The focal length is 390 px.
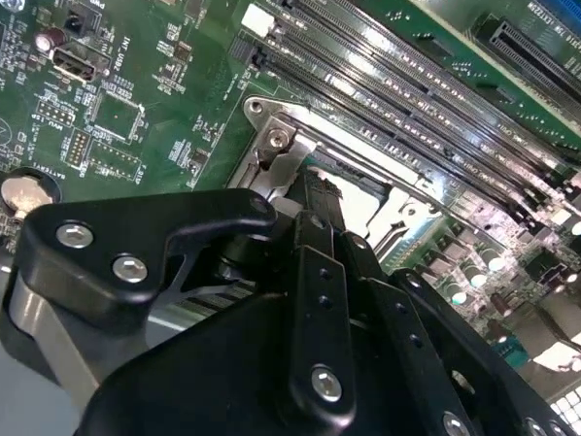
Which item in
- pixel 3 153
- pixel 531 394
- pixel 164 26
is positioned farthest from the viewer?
pixel 3 153

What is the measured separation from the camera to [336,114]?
0.15 metres

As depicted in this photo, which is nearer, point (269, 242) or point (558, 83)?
point (269, 242)

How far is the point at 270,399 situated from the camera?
0.208ft

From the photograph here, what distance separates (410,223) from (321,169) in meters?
0.05

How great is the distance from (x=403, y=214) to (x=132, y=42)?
0.13 meters

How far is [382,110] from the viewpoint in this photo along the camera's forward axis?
152mm

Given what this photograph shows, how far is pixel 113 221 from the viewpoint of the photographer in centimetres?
7.7

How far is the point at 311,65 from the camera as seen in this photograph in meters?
0.14

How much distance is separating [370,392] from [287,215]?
65 mm

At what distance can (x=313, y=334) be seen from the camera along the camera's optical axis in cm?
7.2

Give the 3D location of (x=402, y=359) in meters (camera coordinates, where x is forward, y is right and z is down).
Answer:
(0.076, 0.022, 0.028)

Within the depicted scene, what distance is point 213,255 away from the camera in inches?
4.16

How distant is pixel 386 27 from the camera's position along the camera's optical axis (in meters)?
0.13

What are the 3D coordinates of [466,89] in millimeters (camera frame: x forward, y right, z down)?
(148, 68, -49)

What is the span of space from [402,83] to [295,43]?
0.04 metres

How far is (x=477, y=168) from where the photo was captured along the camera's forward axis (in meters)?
0.17

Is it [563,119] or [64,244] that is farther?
[563,119]

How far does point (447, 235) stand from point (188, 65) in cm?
14.0

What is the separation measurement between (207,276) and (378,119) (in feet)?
0.31

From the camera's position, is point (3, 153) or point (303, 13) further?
point (3, 153)

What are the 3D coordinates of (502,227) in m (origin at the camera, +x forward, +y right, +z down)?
(0.189, 0.104, 0.005)

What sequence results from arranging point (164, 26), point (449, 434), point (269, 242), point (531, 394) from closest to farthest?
point (449, 434) < point (531, 394) < point (269, 242) < point (164, 26)
